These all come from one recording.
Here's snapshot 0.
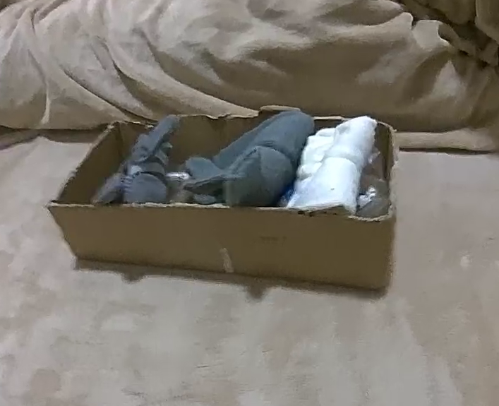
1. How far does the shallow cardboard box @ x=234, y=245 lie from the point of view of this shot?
290 millimetres
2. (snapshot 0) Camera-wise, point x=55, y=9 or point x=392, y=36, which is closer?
point x=392, y=36
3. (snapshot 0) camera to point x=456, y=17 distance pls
411 millimetres
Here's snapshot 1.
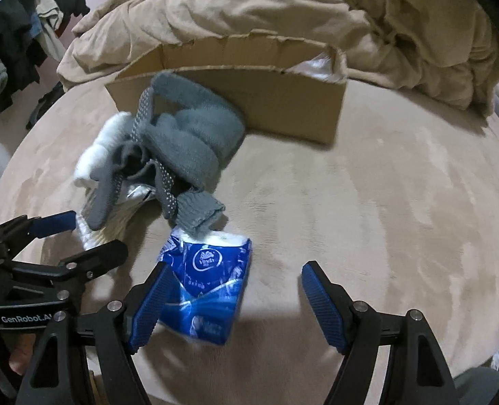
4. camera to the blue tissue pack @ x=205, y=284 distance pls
115 millimetres
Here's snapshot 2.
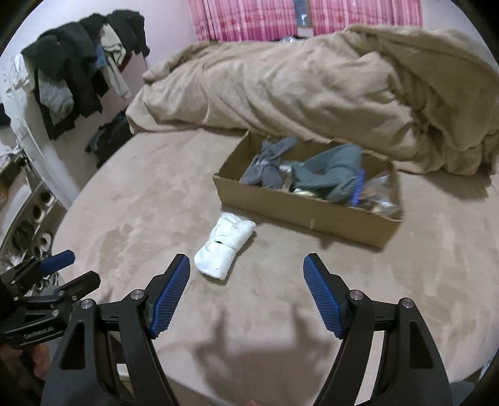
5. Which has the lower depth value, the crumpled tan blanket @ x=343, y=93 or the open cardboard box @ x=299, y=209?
the open cardboard box
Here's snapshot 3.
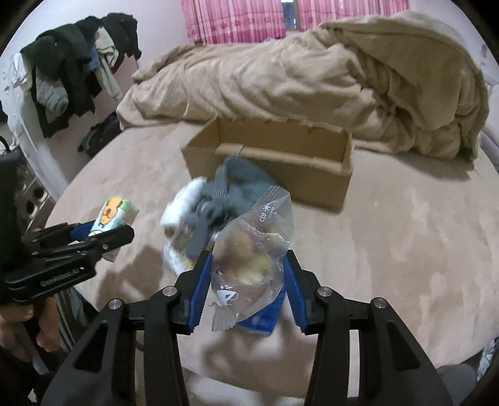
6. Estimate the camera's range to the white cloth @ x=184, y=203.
246 millimetres
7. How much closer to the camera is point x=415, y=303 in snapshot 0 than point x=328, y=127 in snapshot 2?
50 millimetres
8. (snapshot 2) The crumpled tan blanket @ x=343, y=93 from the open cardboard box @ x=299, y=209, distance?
244 millimetres
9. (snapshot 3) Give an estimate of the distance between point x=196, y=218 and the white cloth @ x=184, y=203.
38 millimetres
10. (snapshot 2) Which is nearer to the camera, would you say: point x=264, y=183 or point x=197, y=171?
point x=264, y=183
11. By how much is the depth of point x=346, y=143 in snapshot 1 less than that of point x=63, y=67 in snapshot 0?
308 millimetres
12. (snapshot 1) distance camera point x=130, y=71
200 millimetres
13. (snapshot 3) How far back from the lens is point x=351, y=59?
268 millimetres
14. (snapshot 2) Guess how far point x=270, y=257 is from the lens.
235 millimetres
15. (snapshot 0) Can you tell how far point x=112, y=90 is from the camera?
487 millimetres
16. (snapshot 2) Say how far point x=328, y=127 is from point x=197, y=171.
274 millimetres
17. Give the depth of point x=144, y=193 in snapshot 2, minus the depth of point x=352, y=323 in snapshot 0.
82 millimetres
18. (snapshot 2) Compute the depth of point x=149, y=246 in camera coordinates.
271 millimetres
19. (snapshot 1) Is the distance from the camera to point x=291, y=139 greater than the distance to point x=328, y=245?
yes
